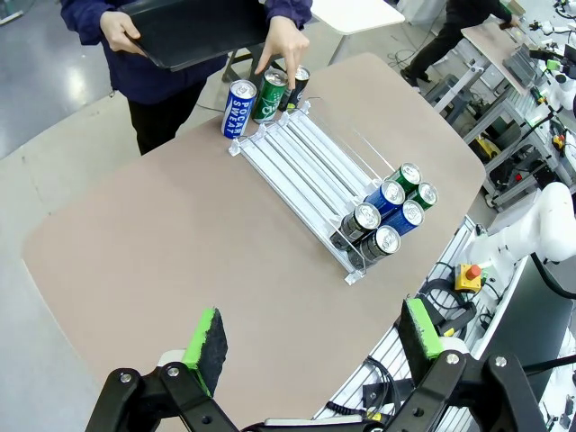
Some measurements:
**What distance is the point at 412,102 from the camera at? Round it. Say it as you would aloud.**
thirty-eight inches

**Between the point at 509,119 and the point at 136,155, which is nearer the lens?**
the point at 136,155

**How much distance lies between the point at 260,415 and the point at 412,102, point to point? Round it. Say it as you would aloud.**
thirty-nine inches

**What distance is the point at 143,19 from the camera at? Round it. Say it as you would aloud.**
twenty inches

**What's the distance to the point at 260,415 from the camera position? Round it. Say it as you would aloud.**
nineteen inches

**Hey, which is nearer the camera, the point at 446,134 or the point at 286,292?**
the point at 286,292

